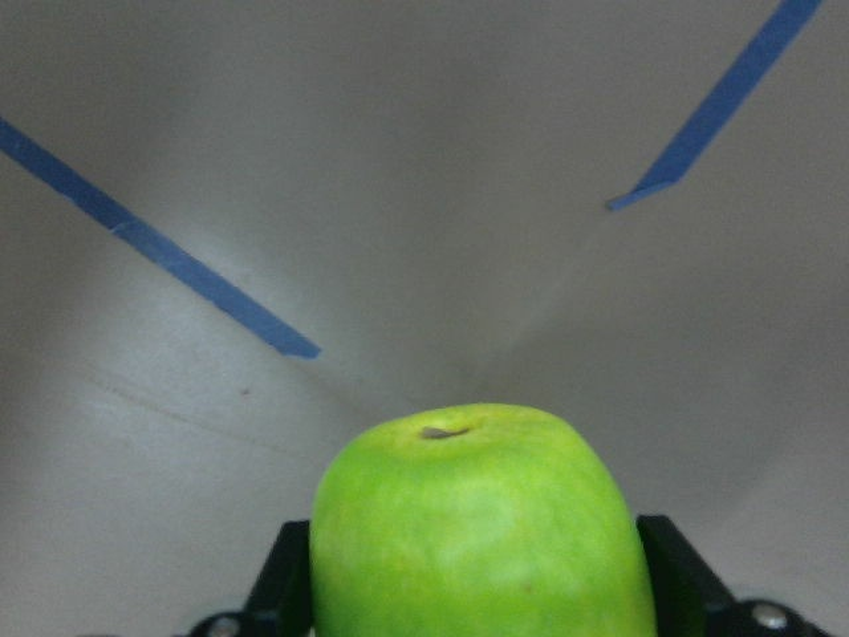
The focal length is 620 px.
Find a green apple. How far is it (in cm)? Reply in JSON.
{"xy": [470, 520], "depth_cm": 13.7}
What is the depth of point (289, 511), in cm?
22.5
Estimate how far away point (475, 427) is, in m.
0.167
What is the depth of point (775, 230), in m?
0.191
